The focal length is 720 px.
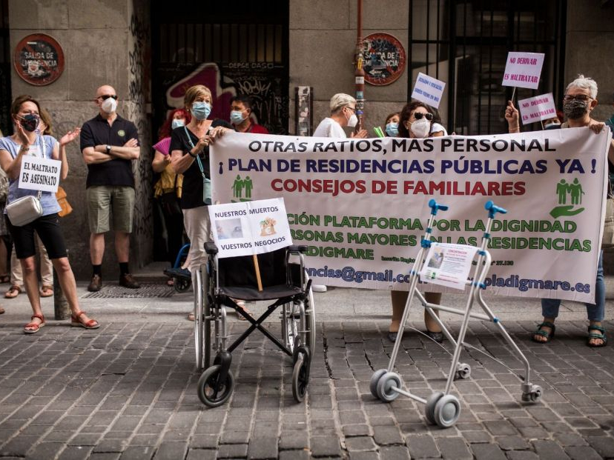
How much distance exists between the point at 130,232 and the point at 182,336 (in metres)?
2.74

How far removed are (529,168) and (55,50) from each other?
595 centimetres

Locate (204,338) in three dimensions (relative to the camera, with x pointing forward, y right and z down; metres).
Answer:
(4.96, -0.71, 0.75)

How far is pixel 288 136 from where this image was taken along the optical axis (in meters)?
6.08

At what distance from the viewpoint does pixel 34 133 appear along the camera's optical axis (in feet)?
21.1

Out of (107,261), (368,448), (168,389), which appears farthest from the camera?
(107,261)

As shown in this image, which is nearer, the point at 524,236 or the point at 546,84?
the point at 524,236

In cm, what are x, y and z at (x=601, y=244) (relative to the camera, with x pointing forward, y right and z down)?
(569, 234, 11)

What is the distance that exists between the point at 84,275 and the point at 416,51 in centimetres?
507

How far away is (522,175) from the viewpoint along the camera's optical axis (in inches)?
227

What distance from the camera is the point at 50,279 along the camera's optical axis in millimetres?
8051

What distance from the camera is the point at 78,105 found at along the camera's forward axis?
8785 millimetres

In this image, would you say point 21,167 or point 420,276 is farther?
point 21,167

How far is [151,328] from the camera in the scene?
21.2 ft

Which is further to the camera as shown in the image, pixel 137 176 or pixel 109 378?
pixel 137 176

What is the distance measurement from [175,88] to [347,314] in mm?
4282

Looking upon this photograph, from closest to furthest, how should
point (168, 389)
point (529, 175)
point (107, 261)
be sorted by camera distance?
point (168, 389), point (529, 175), point (107, 261)

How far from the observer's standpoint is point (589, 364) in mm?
5255

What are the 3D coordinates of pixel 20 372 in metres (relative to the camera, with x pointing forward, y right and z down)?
(5.14, -2.06, 1.03)

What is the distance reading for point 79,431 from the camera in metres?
4.04

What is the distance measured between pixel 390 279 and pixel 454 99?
4.11 meters

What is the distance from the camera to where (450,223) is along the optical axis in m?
5.90

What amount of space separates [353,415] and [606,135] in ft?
10.00
